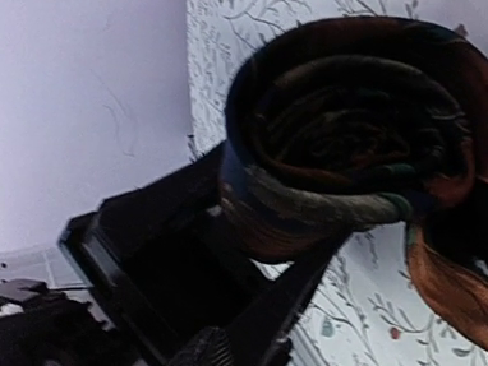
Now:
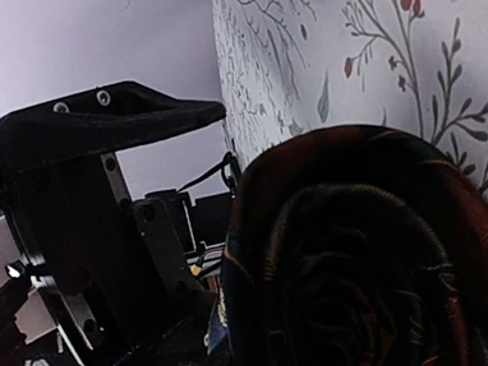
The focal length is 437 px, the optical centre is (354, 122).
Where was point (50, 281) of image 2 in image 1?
moved
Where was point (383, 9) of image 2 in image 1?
out of view
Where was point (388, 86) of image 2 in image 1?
hidden
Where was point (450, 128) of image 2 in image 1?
hidden
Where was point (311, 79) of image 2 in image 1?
hidden
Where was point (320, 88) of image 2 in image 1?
hidden
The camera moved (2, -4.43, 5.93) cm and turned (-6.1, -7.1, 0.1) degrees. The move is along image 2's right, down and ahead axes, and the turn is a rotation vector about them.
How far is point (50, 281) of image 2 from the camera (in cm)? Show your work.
Same point in image 1: it moved, so can't triangulate
Estimated depth ≈ 13.1 cm
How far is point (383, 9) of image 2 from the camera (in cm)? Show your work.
Same point in image 1: out of view, so can't triangulate
Estimated depth ≈ 11.4 cm
